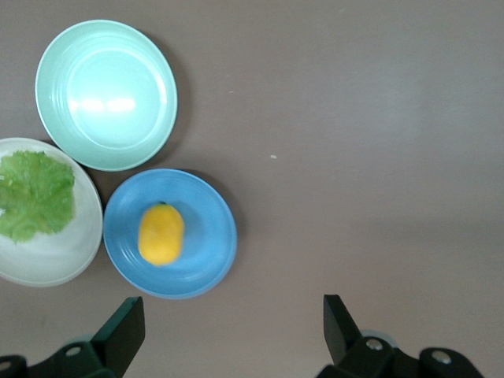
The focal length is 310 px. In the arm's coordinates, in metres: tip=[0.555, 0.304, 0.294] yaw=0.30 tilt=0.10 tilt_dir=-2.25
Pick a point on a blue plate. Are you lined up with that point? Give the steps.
Blue plate: pixel (213, 236)
Spot straight below the gripper: (261, 196)
Offset right in the picture: about -0.072 m
Offset up in the picture: about -0.058 m
Picture right, in the arm's axes = (cos(yaw), sin(yaw)) = (cos(0.30), sin(0.30)) = (0.955, 0.296)
Picture up, in the arm's axes = (-sin(yaw), cos(yaw)) = (-0.296, 0.955)
Move = offset right * picture right + offset up * picture up = -0.072 * (0.955, 0.296) + (-0.058) * (-0.296, 0.955) = (-0.052, -0.077) m
Target = tip + move = (0.555, 0.304) + (-0.052, -0.077) = (0.503, 0.227) m
Distance to move = sqrt((-0.052)^2 + (-0.077)^2) = 0.093 m
Lined up (within 0.02 m)? 0.093 >= 0.02, so no
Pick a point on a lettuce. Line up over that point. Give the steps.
Lettuce: pixel (33, 195)
Spot straight below the gripper: (261, 196)
Offset right in the picture: about -0.315 m
Offset up in the picture: about 0.012 m
Picture right, in the arm's axes = (cos(yaw), sin(yaw)) = (cos(0.30), sin(0.30)) = (0.955, 0.296)
Picture up, in the arm's axes = (-sin(yaw), cos(yaw)) = (-0.296, 0.955)
Move = offset right * picture right + offset up * picture up = -0.315 * (0.955, 0.296) + 0.012 * (-0.296, 0.955) = (-0.304, -0.082) m
Target = tip + move = (0.555, 0.304) + (-0.304, -0.082) = (0.251, 0.222) m
Distance to move = sqrt((-0.304)^2 + (-0.082)^2) = 0.315 m
Lined up to begin with (within 0.02 m)? 0.315 >= 0.02, so no
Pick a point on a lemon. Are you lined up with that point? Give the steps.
Lemon: pixel (161, 234)
Spot straight below the gripper: (261, 196)
Offset right in the picture: about -0.131 m
Offset up in the picture: about -0.039 m
Picture right, in the arm's axes = (cos(yaw), sin(yaw)) = (cos(0.30), sin(0.30)) = (0.955, 0.296)
Picture up, in the arm's axes = (-sin(yaw), cos(yaw)) = (-0.296, 0.955)
Move = offset right * picture right + offset up * picture up = -0.131 * (0.955, 0.296) + (-0.039) * (-0.296, 0.955) = (-0.114, -0.076) m
Target = tip + move = (0.555, 0.304) + (-0.114, -0.076) = (0.441, 0.228) m
Distance to move = sqrt((-0.114)^2 + (-0.076)^2) = 0.137 m
Lined up (within 0.02 m)? 0.137 >= 0.02, so no
